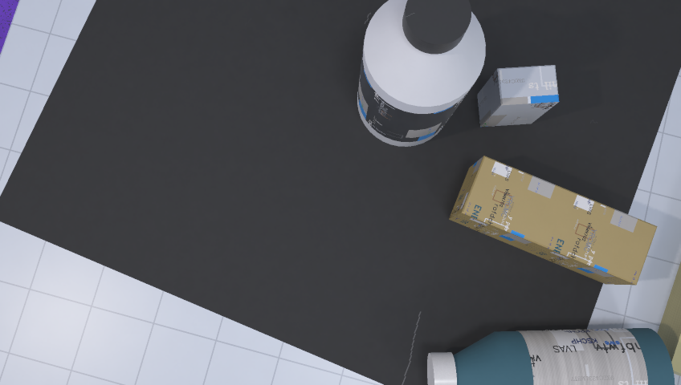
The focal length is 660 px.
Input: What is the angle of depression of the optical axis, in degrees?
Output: 83 deg
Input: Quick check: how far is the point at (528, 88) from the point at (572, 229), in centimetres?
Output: 9 centimeters
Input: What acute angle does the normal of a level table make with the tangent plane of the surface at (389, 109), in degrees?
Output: 0 deg
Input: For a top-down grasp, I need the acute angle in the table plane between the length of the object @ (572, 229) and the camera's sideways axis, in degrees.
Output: 23 deg
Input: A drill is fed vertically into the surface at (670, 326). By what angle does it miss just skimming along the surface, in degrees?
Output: 0 deg
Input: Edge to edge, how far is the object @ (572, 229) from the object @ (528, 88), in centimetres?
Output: 3 centimeters
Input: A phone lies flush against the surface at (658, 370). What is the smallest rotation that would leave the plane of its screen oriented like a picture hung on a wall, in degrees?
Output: 79 deg
